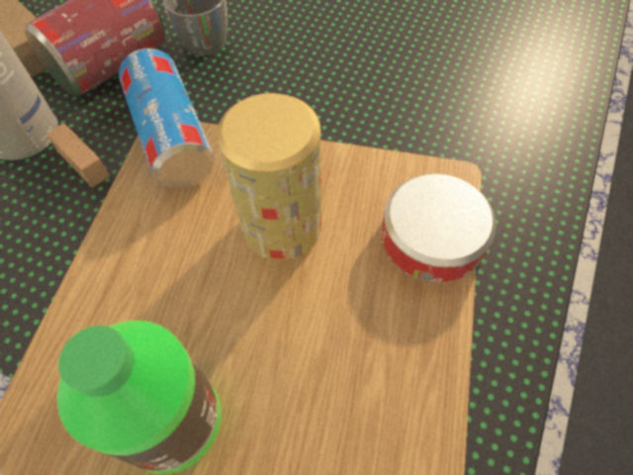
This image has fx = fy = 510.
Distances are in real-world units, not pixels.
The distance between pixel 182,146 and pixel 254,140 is 11.5 centimetres.
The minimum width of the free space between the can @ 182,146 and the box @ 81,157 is 3.7 centimetres.
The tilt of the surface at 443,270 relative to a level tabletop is 89 degrees.
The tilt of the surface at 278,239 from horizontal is 90 degrees.
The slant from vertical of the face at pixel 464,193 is 90 degrees.
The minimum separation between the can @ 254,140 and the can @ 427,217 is 4.9 centimetres.
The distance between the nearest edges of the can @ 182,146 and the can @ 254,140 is 4.5 centimetres.
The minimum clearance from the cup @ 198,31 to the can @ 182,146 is 4.1 centimetres.
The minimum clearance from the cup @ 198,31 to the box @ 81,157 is 14.8 centimetres.
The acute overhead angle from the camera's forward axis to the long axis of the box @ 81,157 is 43 degrees.
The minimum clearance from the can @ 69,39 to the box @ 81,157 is 4.3 centimetres.
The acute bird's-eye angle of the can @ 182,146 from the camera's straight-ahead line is 22 degrees.
